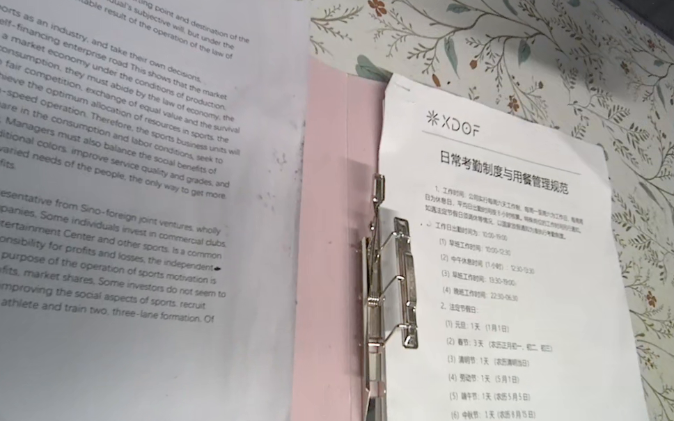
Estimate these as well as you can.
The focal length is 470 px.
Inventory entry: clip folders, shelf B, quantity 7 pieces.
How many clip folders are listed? The inventory lists 7 pieces.
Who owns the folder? Can't tell from the photo
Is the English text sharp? No, it's somewhat blurry
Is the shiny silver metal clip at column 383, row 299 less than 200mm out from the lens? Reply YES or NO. NO
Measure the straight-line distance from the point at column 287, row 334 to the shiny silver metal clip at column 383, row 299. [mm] Approximately 56mm
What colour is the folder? Pink
